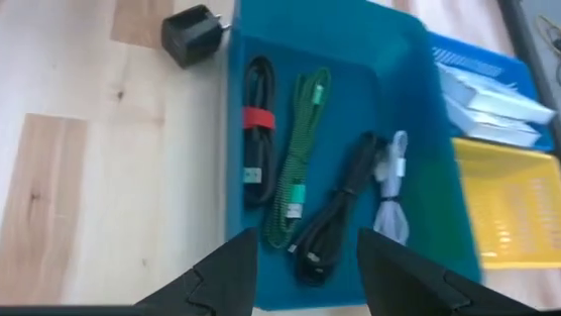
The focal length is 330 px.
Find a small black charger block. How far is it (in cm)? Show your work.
Position in the image: (192, 29)
Endpoints: (165, 49), (219, 22)
Size in pixels = √((219 - 165)² + (49 - 22)²) = 60 px
Physical size ≈ 5.1 cm
Depth = focal length × physical size / size in pixels = 330 × 5.1 / 60 = 28.0 cm
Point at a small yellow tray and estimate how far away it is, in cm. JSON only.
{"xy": [526, 227], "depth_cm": 35.9}
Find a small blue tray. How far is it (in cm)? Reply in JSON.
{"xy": [353, 36], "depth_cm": 33.2}
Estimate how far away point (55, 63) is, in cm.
24.5
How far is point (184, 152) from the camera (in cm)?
26.0
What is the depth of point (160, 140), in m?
0.26
